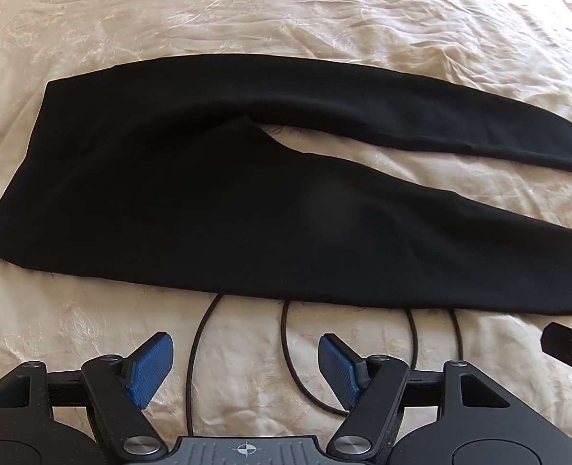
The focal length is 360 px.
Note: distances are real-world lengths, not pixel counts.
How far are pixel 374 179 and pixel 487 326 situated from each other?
18.0cm

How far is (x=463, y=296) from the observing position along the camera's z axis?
296 millimetres

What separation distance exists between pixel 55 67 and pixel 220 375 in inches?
21.45

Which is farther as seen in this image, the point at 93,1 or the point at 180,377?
the point at 93,1

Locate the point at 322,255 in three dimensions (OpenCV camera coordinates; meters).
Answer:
(0.032, 0.020, 0.313)

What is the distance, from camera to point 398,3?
516mm

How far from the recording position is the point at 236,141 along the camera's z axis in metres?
0.359

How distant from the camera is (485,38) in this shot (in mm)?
492

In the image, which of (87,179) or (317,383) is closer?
(317,383)

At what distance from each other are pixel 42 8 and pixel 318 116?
0.710 meters

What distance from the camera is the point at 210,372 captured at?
0.261 m

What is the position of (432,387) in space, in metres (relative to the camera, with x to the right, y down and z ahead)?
(0.042, 0.042, 0.087)

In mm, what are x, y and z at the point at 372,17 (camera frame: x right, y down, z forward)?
(145, -342, 484)

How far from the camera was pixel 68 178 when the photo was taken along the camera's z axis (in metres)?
0.351

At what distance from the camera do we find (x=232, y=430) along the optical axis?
0.238 m

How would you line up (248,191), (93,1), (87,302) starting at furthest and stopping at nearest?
(93,1)
(248,191)
(87,302)

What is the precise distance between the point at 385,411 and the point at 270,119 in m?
0.347

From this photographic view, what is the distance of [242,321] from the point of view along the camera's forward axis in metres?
0.283

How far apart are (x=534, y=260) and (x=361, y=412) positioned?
35.2 centimetres

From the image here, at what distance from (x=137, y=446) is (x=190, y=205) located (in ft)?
0.964

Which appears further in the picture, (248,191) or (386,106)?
(386,106)

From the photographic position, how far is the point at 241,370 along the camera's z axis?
0.263 metres

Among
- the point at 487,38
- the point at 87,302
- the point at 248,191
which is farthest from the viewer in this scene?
the point at 487,38
